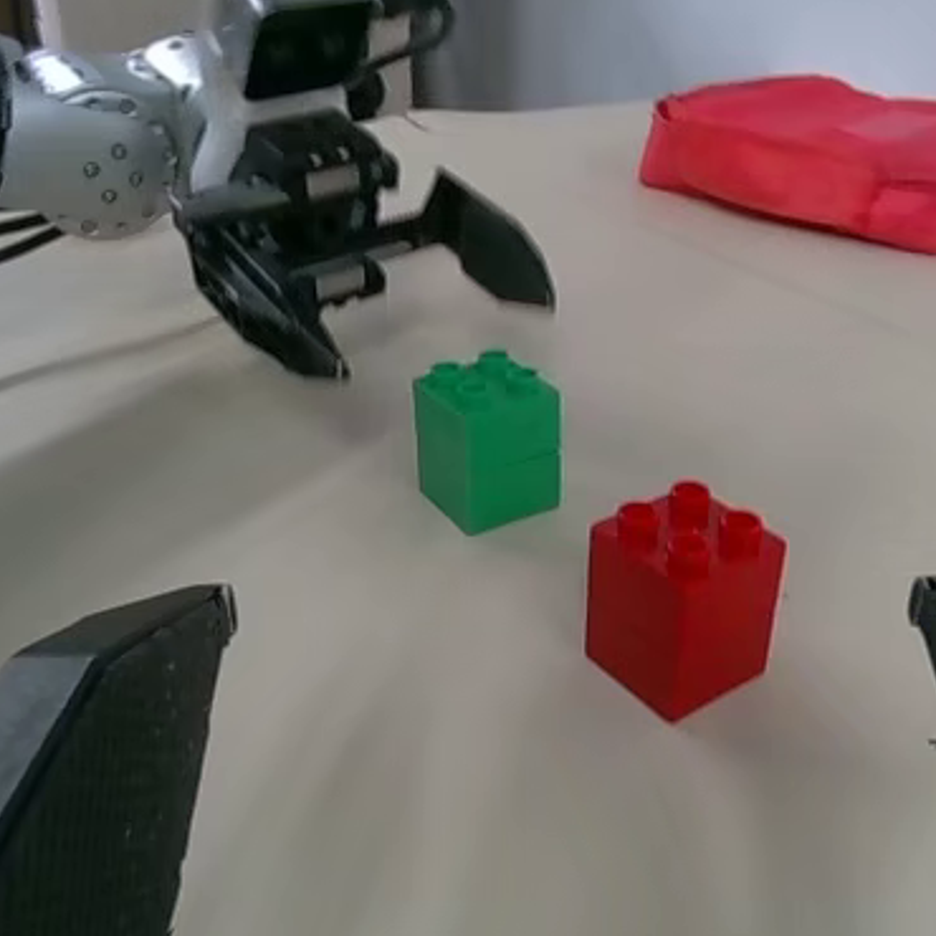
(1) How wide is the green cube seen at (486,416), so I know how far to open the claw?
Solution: 0.041 metres or so.
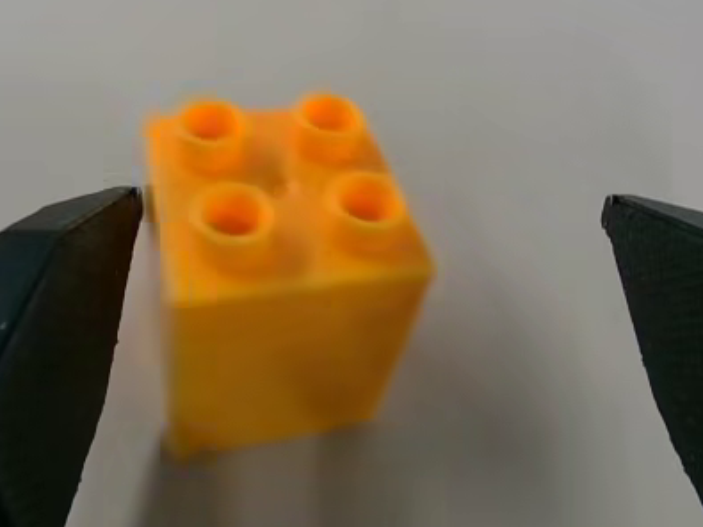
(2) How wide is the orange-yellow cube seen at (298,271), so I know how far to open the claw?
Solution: 0.033 metres or so.
